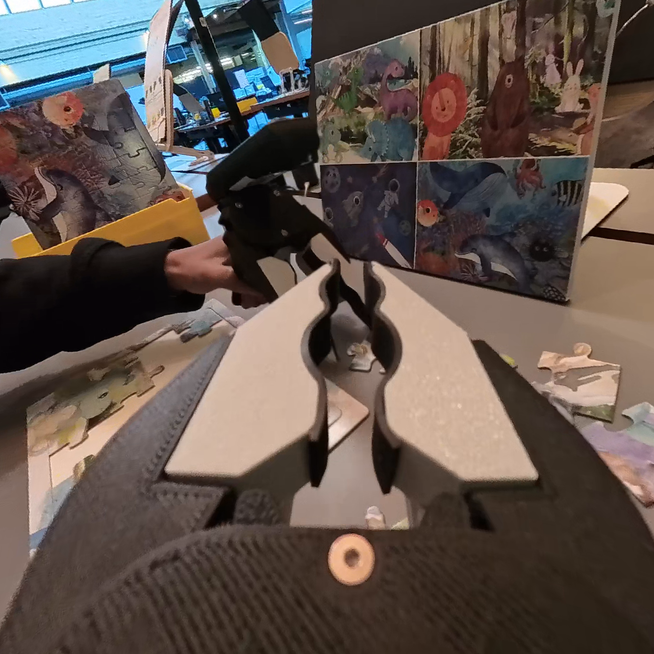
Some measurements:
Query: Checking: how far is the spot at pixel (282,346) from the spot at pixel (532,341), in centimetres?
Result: Roughly 24.3 centimetres in a straight line.
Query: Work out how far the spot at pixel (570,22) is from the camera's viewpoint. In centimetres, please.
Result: It's roughly 22.4 centimetres from the lens.
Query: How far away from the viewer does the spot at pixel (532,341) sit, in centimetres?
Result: About 27.2 centimetres.
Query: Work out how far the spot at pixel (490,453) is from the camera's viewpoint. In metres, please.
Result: 0.068 metres, roughly.
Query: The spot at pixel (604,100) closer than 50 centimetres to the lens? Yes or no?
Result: Yes
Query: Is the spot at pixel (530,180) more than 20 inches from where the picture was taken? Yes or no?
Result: No
